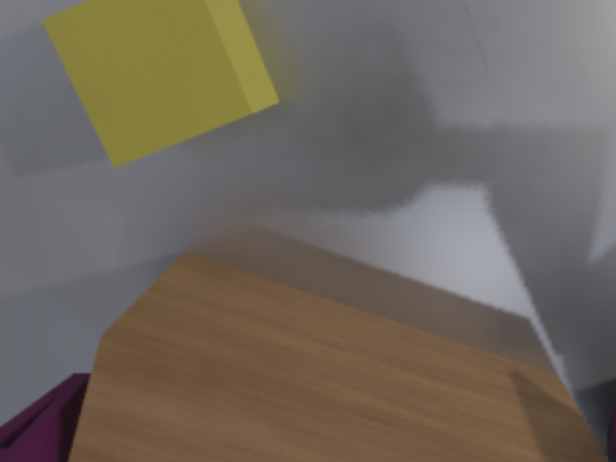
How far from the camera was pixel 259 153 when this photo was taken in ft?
0.40

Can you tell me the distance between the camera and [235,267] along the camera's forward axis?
0.13 metres

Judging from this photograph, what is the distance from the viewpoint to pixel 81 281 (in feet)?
0.45

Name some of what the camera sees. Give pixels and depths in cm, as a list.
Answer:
- block (344, 461): 9.5 cm

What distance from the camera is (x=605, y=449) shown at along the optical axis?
133mm

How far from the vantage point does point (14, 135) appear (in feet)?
0.42

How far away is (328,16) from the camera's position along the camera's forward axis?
0.11 metres

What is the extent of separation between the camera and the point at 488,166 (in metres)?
0.12
